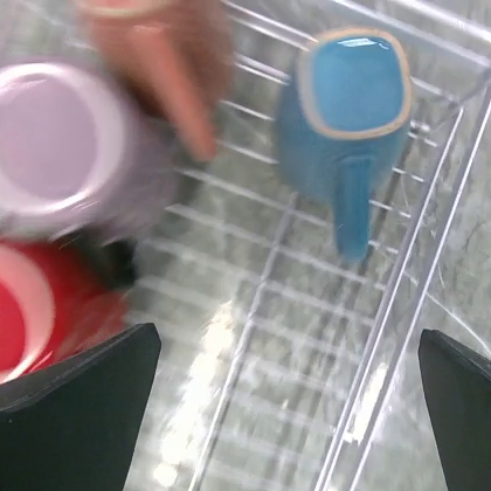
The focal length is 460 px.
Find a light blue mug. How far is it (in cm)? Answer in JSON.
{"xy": [348, 111], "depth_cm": 20.4}
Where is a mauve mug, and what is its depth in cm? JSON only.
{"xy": [40, 158], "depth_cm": 21.5}
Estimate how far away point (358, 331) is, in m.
0.360
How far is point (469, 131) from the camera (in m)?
0.358
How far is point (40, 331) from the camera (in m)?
0.219
